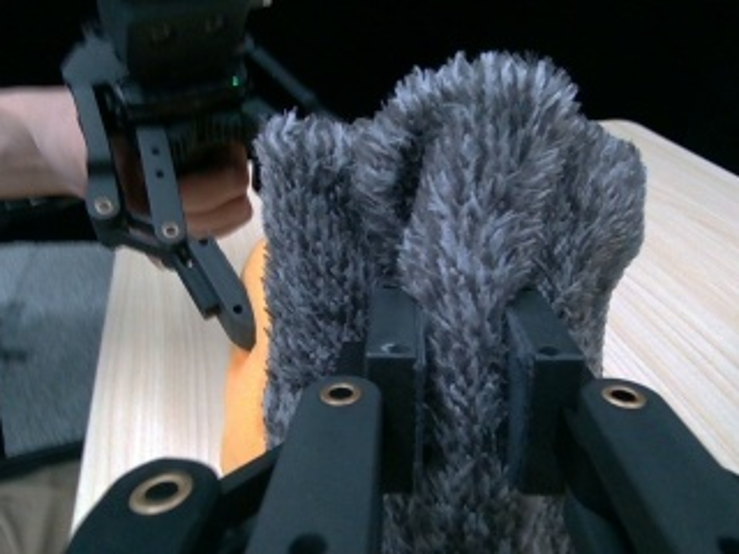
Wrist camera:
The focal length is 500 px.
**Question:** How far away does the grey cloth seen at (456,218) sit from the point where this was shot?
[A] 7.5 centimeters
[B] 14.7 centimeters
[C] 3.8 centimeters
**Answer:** [A] 7.5 centimeters

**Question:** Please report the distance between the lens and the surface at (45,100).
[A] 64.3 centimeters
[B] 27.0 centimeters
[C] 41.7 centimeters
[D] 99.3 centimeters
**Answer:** [B] 27.0 centimeters

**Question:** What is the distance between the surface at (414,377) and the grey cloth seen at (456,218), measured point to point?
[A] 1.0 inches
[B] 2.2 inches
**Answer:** [A] 1.0 inches

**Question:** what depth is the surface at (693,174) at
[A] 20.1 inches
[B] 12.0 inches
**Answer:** [A] 20.1 inches

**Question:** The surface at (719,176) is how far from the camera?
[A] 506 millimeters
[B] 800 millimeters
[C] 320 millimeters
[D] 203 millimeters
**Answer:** [A] 506 millimeters

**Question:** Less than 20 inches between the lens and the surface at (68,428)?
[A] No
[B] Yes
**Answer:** [A] No

